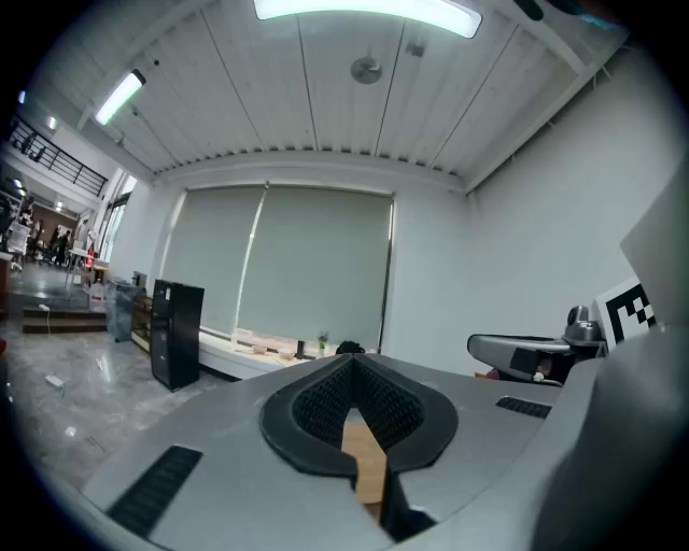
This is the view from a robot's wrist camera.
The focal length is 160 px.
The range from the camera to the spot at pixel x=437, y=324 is 61 in.
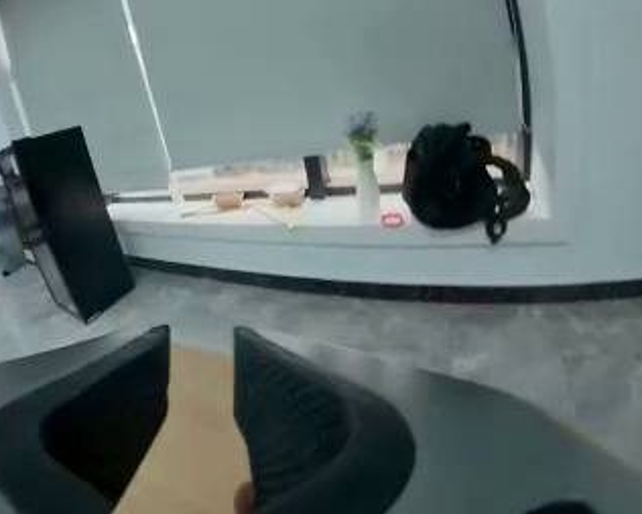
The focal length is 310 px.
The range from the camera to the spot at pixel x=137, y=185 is 67 in.
